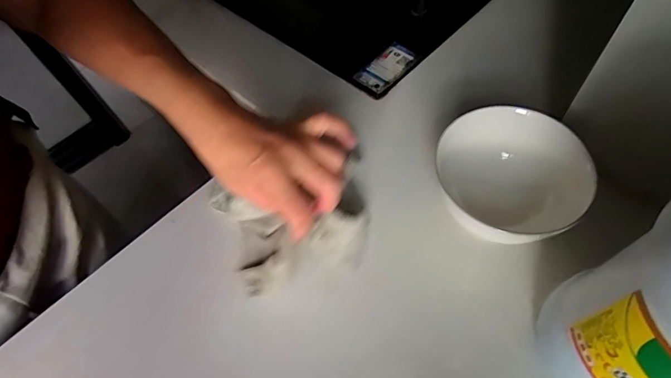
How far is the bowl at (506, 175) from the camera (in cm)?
35.3
